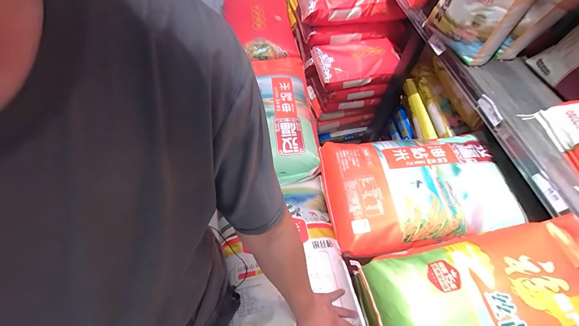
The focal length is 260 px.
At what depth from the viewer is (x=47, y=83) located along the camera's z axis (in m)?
0.15

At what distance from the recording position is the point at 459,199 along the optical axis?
74.6cm

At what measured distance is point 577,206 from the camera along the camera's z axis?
602 mm

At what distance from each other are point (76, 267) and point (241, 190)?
6.24 inches

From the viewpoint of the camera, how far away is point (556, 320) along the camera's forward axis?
483 mm

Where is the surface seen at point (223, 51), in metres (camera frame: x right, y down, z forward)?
(-0.054, -0.092, 0.215)

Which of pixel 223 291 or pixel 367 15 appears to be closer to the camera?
pixel 223 291

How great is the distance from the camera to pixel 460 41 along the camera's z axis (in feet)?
2.72

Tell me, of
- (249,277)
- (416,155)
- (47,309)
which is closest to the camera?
(47,309)

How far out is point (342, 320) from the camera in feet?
1.93

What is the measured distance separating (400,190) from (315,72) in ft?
3.12

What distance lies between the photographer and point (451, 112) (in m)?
1.08

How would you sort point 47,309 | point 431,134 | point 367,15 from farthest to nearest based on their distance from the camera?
point 367,15
point 431,134
point 47,309

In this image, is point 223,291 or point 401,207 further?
point 401,207

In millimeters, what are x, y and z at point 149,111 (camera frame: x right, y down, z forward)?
(-107, -40, 199)

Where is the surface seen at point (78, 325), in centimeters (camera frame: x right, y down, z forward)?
(-20.0, 15.4, 24.6)

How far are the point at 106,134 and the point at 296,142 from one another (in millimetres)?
751

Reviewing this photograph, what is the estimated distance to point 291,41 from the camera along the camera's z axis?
1.33 metres

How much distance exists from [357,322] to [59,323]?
0.60 m

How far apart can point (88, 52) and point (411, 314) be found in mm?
641

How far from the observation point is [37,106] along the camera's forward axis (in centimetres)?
15.6

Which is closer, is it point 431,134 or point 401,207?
point 401,207

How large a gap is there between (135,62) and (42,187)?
0.10 metres
